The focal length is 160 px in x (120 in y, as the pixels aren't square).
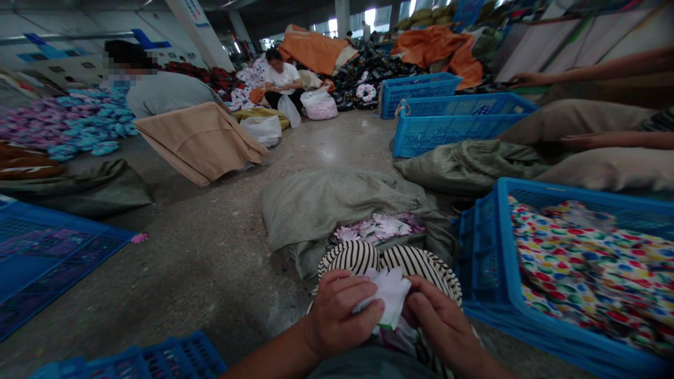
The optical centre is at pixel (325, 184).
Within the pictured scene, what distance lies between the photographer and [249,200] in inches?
44.84

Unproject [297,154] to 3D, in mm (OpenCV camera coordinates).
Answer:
(-266, -380, 1546)

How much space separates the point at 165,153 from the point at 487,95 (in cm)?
213.1

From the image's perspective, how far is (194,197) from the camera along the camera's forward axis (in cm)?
124.5

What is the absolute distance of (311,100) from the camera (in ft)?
6.34

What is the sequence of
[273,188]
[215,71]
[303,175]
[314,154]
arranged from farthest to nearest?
[215,71], [314,154], [273,188], [303,175]

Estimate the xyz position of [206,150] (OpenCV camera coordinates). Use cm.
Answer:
(-79.0, -30.0, 107.1)

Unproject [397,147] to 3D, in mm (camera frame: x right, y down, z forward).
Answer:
(557, -381, 1257)

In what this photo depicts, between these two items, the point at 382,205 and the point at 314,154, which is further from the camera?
the point at 314,154

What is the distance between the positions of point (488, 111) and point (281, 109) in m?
1.81

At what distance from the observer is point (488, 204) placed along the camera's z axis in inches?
20.94

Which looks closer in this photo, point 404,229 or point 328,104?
point 404,229

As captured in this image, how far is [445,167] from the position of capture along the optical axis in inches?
31.48

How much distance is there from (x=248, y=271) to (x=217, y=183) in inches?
37.72

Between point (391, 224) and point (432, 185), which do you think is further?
point (432, 185)

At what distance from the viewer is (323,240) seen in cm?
63.8

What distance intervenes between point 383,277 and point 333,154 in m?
1.37

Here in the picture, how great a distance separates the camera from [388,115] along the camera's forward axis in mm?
1865

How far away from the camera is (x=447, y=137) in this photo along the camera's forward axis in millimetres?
1100

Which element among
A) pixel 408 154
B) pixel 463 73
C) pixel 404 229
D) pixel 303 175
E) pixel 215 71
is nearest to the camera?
pixel 404 229

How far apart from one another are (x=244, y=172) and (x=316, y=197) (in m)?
0.97

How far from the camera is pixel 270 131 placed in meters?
1.53

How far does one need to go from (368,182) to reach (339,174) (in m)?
0.16
